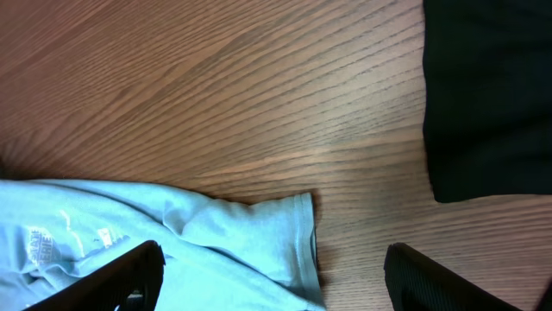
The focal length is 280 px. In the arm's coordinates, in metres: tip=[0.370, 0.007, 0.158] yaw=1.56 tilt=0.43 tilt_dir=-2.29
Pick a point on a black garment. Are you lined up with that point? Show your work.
Black garment: pixel (487, 52)
Where the gripper would land: (336, 167)
Gap right in the picture ≈ 0.104 m
Gap up in the picture ≈ 0.091 m
Picture right, in the arm's axes = (cos(yaw), sin(yaw)) = (cos(1.56), sin(1.56)) = (0.011, 1.000)
Picture up, in the arm's axes = (-sin(yaw), cos(yaw)) = (-1.000, 0.011)
Move = gap right × picture right + gap up × picture up = 0.104 × (0.011, 1.000) + 0.091 × (-1.000, 0.011) = (-0.090, 0.105) m
Target = tip + move = (0.370, 0.007) + (-0.090, 0.105) = (0.280, 0.112) m
Distance to move = √((-0.090)² + 0.105²) = 0.138 m
Lined up (within 0.02 m)? 0.138 ≥ 0.02, so no
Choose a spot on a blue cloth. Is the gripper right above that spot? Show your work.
Blue cloth: pixel (238, 246)
Where the gripper would land: (336, 167)
Gap right in the picture ≈ -0.086 m
Gap up in the picture ≈ -0.078 m
Picture right, in the arm's axes = (cos(yaw), sin(yaw)) = (cos(1.56), sin(1.56)) = (0.011, 1.000)
Picture up, in the arm's axes = (-sin(yaw), cos(yaw)) = (-1.000, 0.011)
Move = gap right × picture right + gap up × picture up = -0.086 × (0.011, 1.000) + (-0.078) × (-1.000, 0.011) = (0.077, -0.087) m
Target = tip + move = (0.370, 0.007) + (0.077, -0.087) = (0.447, -0.080) m
Distance to move = √(0.077² + (-0.087)²) = 0.116 m
Lined up (within 0.02 m)? 0.116 ≥ 0.02, so no
